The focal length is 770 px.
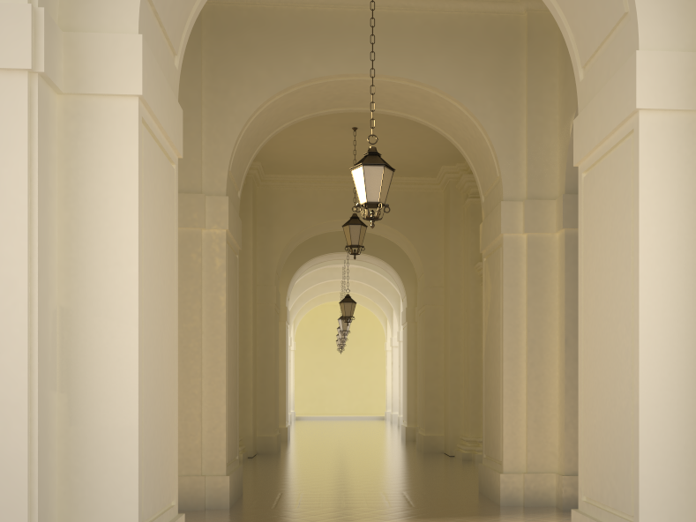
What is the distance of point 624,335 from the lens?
19.1ft

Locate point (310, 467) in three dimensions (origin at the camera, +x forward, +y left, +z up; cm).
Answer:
(1470, 74, -400)

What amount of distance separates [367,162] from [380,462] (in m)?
8.86

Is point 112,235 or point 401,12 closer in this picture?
point 112,235

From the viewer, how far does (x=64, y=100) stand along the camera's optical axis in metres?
5.74

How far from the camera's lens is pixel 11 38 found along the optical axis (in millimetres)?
5349

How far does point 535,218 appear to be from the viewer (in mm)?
10167

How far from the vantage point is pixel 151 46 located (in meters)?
6.22

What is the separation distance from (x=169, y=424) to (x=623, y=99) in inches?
175

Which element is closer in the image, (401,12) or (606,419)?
(606,419)

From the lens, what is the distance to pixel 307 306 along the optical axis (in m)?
39.9

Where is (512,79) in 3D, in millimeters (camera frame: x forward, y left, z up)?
(10604, -2180, 2352)

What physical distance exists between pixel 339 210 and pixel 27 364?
14.2 metres

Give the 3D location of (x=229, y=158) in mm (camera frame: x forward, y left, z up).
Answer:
(10344, 1505, 1283)

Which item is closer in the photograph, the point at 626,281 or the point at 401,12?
the point at 626,281

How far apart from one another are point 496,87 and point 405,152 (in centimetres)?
650

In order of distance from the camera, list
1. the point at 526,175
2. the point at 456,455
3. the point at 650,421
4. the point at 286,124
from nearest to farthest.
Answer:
the point at 650,421 < the point at 526,175 < the point at 286,124 < the point at 456,455

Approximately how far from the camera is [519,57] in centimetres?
1066

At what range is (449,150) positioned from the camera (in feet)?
55.3

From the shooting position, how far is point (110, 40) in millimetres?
5779

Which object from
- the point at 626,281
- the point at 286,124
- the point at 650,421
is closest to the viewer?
the point at 650,421

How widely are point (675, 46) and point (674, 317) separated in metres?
2.00

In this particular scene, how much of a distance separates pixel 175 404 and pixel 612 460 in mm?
3709
